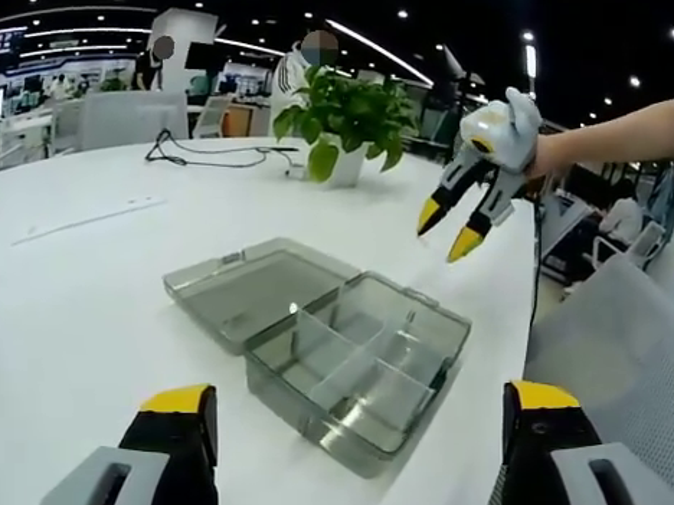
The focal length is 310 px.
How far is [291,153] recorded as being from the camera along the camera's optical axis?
101.7cm

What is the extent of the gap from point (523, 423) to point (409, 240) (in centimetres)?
46.6

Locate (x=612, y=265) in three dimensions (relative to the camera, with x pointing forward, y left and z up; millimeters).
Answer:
(253, -330, -15)

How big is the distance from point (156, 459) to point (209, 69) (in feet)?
13.636

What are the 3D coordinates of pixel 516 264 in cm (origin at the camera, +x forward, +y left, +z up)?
(54.7, -36.7, -2.3)

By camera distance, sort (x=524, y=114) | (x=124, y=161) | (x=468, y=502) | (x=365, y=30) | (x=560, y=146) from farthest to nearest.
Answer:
(x=365, y=30) → (x=124, y=161) → (x=560, y=146) → (x=524, y=114) → (x=468, y=502)

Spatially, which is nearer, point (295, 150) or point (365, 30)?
point (295, 150)

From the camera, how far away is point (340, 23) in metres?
4.073

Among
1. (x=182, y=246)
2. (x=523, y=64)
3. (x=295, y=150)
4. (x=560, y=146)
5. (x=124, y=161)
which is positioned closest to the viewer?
(x=560, y=146)

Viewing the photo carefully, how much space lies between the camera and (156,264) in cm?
30.7

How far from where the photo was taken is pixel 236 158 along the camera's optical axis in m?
0.814

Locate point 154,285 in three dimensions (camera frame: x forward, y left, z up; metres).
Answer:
(0.273, 0.189, -0.034)

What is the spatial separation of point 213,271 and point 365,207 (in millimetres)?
421

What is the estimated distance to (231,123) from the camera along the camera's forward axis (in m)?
3.825

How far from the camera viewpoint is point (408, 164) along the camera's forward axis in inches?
57.78

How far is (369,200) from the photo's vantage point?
27.32 inches

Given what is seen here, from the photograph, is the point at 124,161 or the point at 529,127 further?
the point at 124,161

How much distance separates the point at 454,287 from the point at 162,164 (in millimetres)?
710

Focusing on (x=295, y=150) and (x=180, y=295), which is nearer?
(x=180, y=295)

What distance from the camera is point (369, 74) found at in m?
4.672

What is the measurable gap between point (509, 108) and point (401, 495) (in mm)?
338

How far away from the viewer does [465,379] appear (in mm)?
248

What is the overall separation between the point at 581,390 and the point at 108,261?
0.522m
